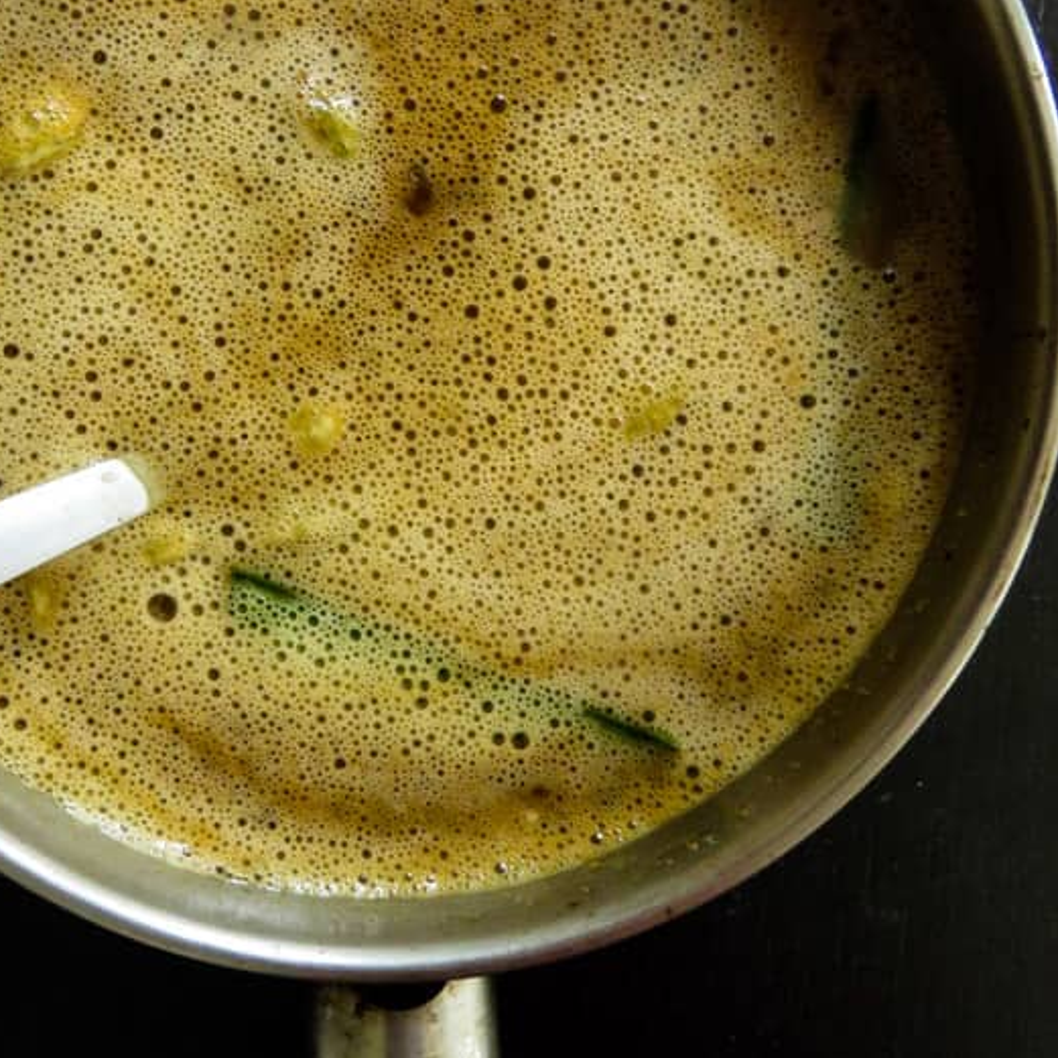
What is the depth value of pixel <39, 230>? [m] Tell me briefly.
Close to 0.349 m.
Taking depth into account, what's the distance between pixel <837, 658> and the chopped green herb @ <417, 667>? [m] Tell me briefly.
It comes to 0.061 m.
How far from the camera would you say the chopped green herb @ <417, 667> is? [m] Tell me briefly.
The depth is 0.353 m.
Give an estimate of the distance between pixel <39, 230> and pixel <945, 472>. [m] Tell me briefly.
Around 0.135 m.
